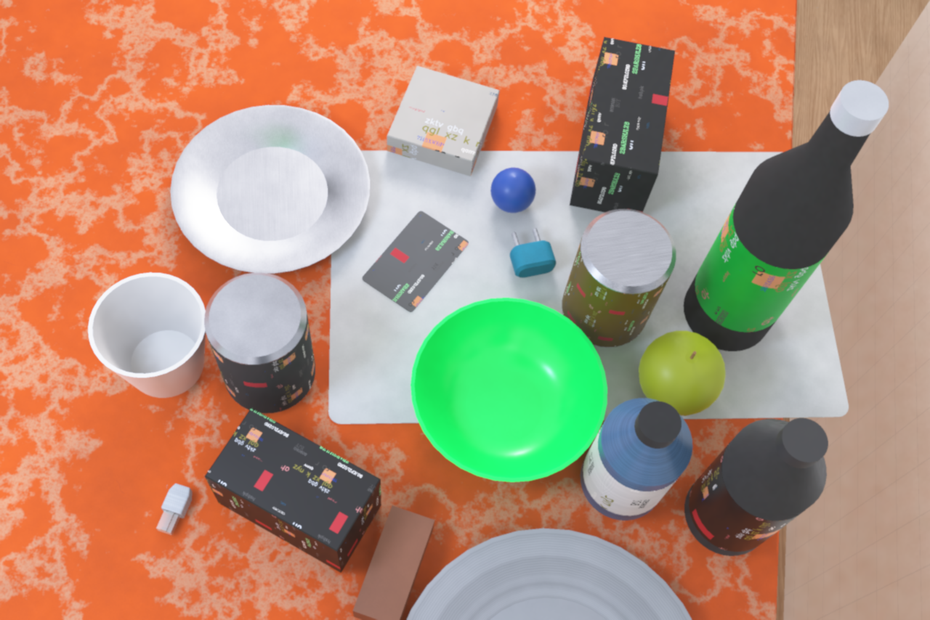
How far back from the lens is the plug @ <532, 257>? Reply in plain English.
Looks like 0.921 m.
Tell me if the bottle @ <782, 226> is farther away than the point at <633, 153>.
nope
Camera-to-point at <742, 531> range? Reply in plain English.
Roughly 0.782 m from the viewpoint.
